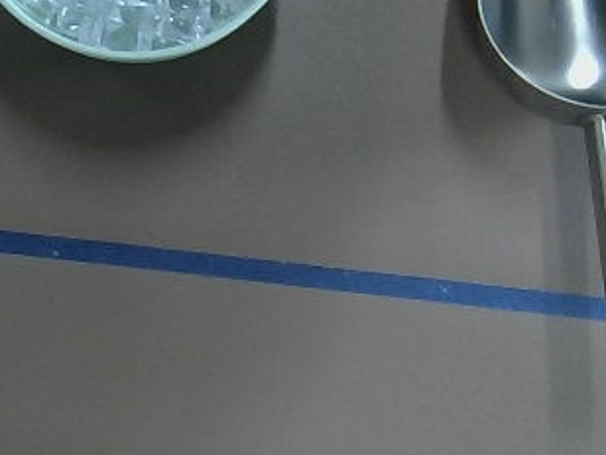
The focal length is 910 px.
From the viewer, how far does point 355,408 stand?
39.5cm

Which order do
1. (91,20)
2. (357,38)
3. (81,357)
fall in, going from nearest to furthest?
(91,20), (81,357), (357,38)

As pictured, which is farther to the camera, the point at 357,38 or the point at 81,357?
the point at 357,38

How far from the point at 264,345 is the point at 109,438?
0.256 feet

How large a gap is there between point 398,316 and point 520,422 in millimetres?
70

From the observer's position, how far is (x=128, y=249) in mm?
389

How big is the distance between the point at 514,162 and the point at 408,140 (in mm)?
47

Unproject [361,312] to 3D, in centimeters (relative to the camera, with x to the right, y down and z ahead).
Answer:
(2.5, 3.7, 39.9)

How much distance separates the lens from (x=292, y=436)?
0.391 m

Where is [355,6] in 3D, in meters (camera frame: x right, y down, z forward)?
(0.022, -0.097, 0.409)

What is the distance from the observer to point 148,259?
0.390 m

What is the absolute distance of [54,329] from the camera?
1.256ft

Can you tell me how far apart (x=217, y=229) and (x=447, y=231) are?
100 millimetres

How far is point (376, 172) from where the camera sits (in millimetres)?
405

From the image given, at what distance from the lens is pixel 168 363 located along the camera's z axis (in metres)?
0.387

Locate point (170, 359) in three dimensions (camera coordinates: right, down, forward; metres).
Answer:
(-0.057, 0.057, 0.388)

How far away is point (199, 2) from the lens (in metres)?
0.357

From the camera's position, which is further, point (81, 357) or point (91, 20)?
point (81, 357)

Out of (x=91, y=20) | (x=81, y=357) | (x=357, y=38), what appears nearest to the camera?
(x=91, y=20)

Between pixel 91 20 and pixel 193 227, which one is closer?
pixel 91 20

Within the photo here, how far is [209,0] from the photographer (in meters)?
0.359

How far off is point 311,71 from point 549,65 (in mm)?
98

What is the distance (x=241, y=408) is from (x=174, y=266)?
0.223ft
